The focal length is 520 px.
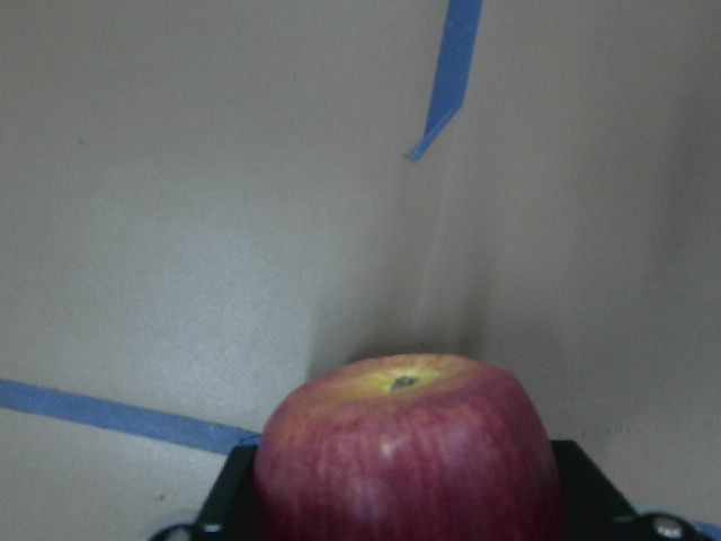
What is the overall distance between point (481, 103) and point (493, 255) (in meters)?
0.046

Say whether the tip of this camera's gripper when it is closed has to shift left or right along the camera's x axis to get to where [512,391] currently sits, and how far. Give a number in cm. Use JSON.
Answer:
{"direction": "right", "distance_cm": 2.7}

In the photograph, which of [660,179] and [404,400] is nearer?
[404,400]

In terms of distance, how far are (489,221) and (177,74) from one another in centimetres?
10.9

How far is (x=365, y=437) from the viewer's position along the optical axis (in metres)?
0.118

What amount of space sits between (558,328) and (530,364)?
0.014 meters

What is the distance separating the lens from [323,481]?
117mm

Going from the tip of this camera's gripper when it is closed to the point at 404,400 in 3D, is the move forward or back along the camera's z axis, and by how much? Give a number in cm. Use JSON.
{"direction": "back", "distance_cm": 3.2}

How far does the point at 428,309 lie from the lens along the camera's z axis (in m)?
0.165

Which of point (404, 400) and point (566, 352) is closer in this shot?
point (404, 400)

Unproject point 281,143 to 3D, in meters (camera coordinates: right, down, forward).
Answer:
(-0.026, -0.040, 0.166)

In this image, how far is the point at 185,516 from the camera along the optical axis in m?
0.178

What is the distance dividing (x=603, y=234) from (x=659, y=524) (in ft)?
0.274

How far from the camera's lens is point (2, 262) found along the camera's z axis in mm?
178

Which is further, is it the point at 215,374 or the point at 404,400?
the point at 215,374

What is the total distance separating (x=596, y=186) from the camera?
15.8 cm

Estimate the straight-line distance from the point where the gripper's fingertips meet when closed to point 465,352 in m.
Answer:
0.038

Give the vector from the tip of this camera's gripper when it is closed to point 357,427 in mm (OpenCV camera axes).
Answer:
(-13, -21, -38)

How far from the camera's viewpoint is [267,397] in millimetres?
172

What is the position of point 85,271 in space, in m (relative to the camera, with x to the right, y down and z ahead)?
(-0.093, 0.000, 0.175)

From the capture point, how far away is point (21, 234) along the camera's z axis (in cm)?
17.6

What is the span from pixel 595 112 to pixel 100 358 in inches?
6.97

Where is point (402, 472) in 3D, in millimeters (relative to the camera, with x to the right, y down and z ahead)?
(9, 43, 112)

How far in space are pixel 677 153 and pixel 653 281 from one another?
38mm

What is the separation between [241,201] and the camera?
0.168 m
